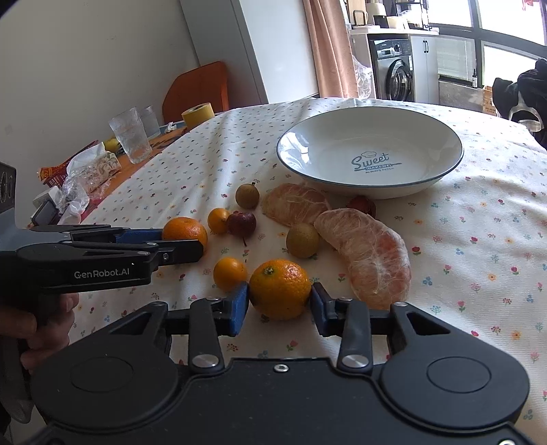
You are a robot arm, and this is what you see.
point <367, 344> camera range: 2.5 in
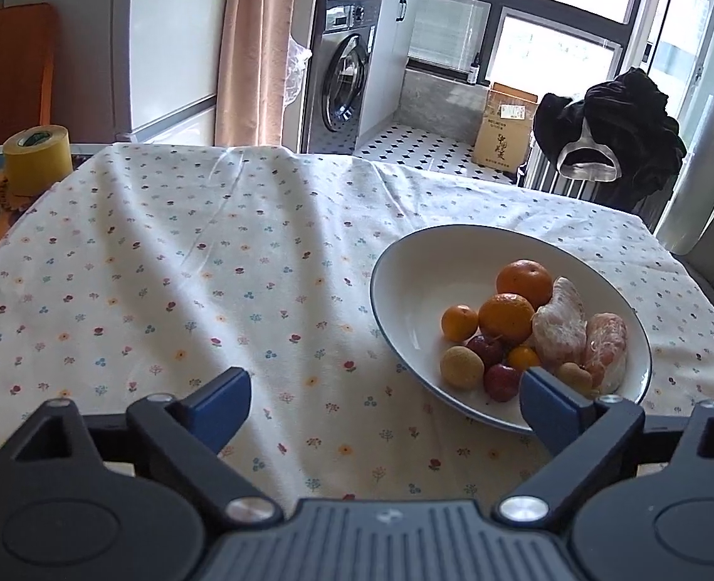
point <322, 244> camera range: 14.9 in
